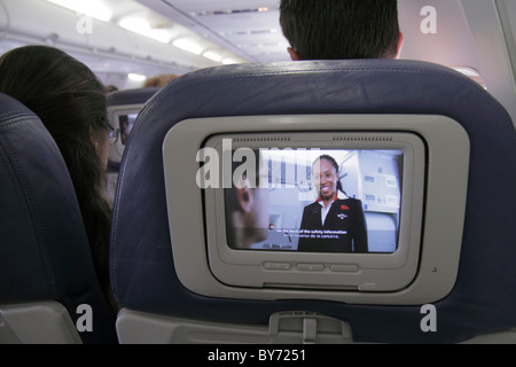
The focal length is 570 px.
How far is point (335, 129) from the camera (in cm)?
61.4
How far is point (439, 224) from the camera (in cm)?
62.4
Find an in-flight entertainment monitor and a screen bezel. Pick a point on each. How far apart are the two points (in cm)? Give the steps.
In-flight entertainment monitor: at (317, 207), depth: about 64.3 cm
Screen bezel: at (434, 197), depth: about 61.7 cm
Offset across the image: about 12.4 cm
Depth offset = 64.3 - 61.7 = 2.6 cm
Total distance = sqrt(offset across the image^2 + depth offset^2) = sqrt(12.4^2 + 2.6^2) = 12.7 cm
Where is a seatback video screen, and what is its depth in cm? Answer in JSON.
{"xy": [314, 201], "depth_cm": 64.3}
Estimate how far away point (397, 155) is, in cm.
62.1
